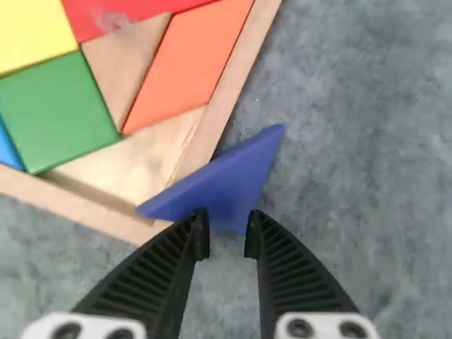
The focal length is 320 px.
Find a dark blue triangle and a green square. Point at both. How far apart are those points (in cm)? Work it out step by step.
Dark blue triangle: at (219, 179), depth ≈ 12.8 cm
Green square: at (53, 109), depth ≈ 11.9 cm
Difference across the image ≈ 6.7 cm
Depth difference = 12.8 - 11.9 = 0.9 cm
Total distance = √(difference across the image² + depth difference²) = √(6.7² + 0.9²) = 6.8 cm
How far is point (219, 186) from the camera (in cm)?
12.9
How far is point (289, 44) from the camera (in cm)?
13.9
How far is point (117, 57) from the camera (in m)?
0.12
